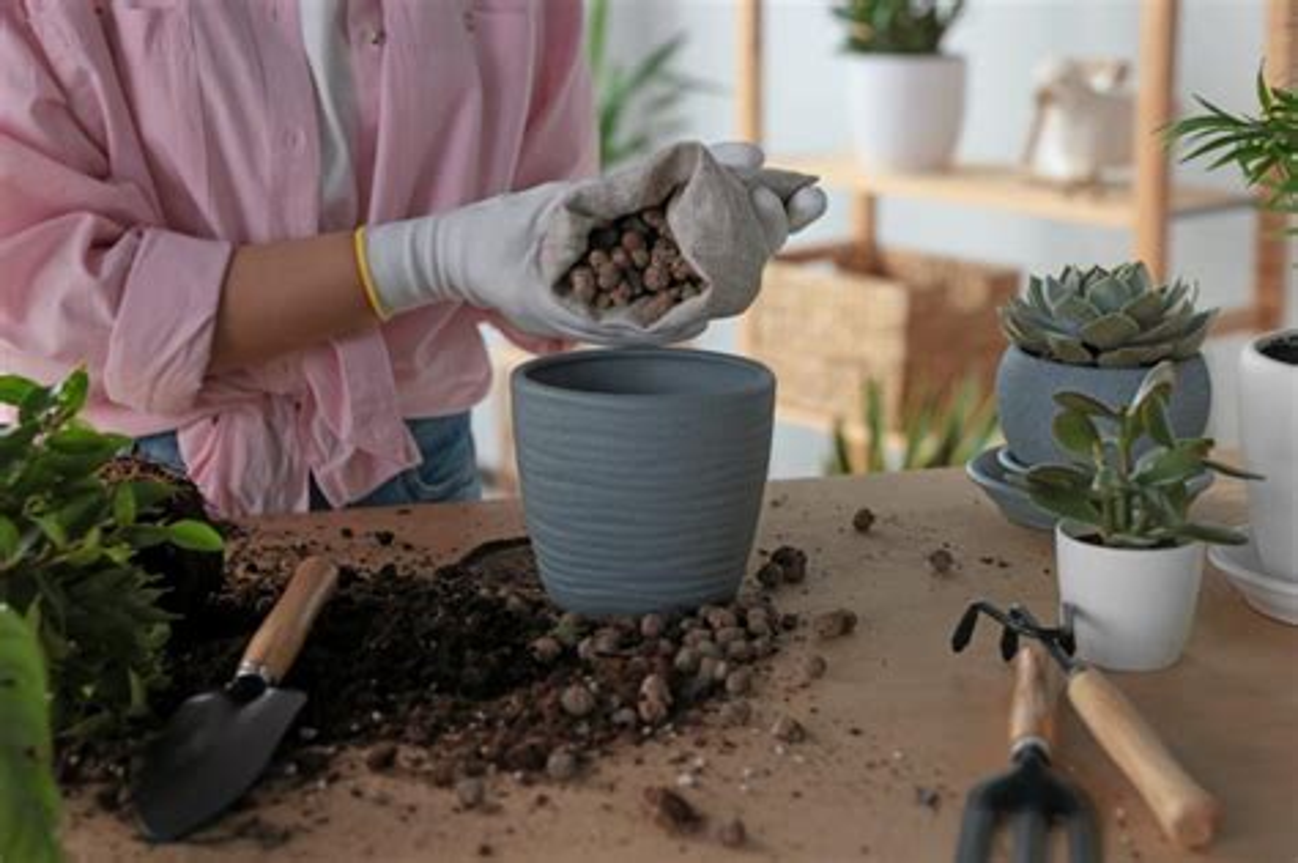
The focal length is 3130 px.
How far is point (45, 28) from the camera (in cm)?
187.4
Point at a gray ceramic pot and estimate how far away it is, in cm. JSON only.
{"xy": [642, 475], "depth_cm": 159.5}
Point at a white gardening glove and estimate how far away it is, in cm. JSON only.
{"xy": [524, 261], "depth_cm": 179.9}
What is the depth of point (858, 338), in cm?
338.0
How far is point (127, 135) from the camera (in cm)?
191.3
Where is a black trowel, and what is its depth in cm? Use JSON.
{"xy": [231, 719], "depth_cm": 145.5}
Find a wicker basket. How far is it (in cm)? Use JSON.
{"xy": [874, 330], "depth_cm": 335.2}
